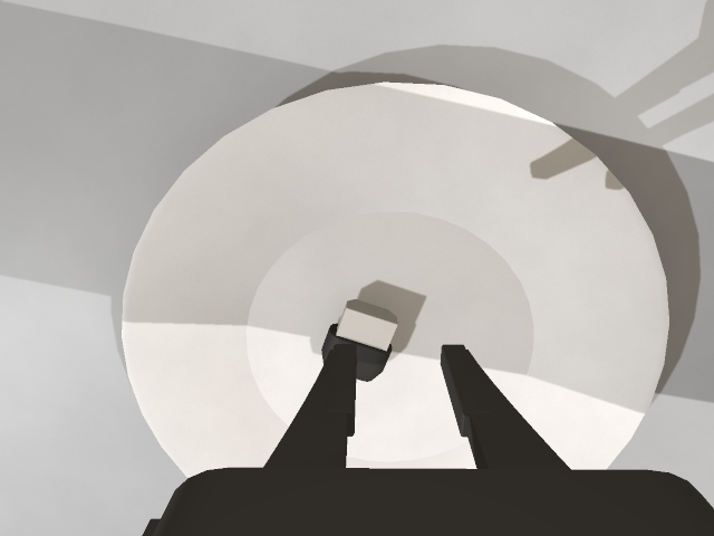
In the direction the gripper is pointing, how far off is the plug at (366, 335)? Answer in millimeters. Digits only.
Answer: 65
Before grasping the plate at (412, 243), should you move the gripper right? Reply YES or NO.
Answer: YES.
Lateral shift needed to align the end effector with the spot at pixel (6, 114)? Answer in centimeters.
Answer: 15.6 left
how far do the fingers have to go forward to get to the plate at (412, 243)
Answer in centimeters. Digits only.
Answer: 7.7
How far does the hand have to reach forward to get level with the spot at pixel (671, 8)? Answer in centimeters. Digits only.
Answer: 7.8
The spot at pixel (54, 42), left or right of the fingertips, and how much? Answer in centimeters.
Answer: 13.0 left
